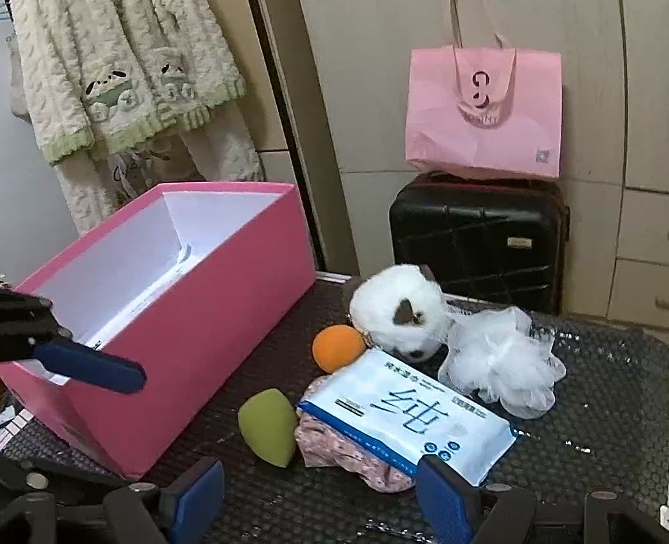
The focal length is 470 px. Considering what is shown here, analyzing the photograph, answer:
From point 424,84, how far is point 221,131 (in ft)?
2.07

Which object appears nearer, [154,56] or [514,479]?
[514,479]

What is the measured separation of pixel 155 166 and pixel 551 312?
50.70 inches

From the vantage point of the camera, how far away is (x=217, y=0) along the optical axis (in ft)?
3.80

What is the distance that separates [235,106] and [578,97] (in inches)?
35.34

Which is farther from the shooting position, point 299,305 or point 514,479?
point 299,305

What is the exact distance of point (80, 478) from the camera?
0.470 feet

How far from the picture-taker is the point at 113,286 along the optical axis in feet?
1.66

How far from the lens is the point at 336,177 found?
1387 mm

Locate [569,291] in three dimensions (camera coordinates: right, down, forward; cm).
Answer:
(60.0, 2.9, 112.7)

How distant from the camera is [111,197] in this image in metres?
1.12

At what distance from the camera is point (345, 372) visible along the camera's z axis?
325 mm

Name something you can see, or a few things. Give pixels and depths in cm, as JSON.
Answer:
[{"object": "pink box", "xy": [170, 324], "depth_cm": 33.5}, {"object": "wipes pack", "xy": [406, 421], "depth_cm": 28.3}, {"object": "fluffy robe", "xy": [125, 60], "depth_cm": 97.9}, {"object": "black suitcase", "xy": [477, 241], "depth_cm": 91.3}, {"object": "pink bag", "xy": [486, 111], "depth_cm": 87.0}]

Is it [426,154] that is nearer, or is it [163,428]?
[163,428]

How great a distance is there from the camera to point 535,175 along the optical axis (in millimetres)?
854

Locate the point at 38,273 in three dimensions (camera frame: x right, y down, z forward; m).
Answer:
(-0.296, -0.010, 0.420)

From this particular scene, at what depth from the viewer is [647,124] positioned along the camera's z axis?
83.2 cm

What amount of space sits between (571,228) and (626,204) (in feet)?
0.49
